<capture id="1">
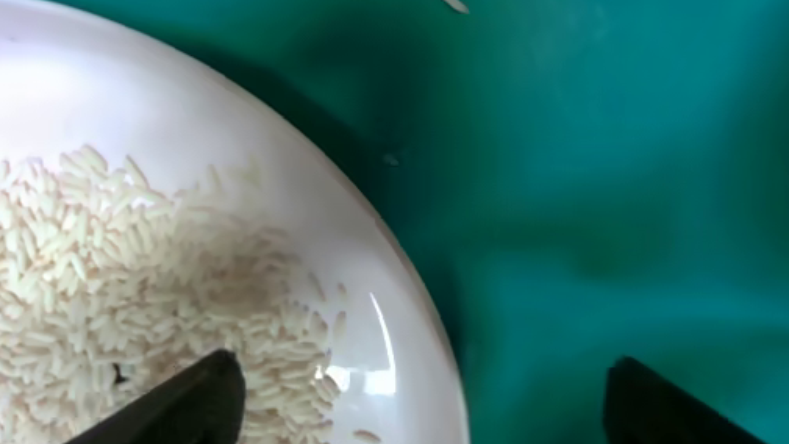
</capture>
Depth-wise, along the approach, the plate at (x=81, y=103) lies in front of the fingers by 31mm.
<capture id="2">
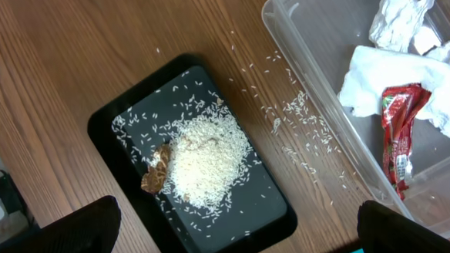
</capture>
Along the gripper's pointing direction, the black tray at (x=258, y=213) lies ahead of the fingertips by 195mm.
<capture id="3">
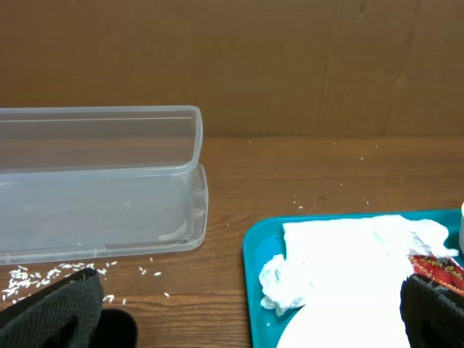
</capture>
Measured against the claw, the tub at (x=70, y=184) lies left.
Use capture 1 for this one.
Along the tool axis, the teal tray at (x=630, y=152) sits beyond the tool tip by 35mm.
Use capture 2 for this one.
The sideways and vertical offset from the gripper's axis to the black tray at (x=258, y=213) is 26mm right and 204mm down.
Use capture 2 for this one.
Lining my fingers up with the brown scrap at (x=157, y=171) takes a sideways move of 116mm left.
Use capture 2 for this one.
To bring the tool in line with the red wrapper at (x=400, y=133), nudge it right.
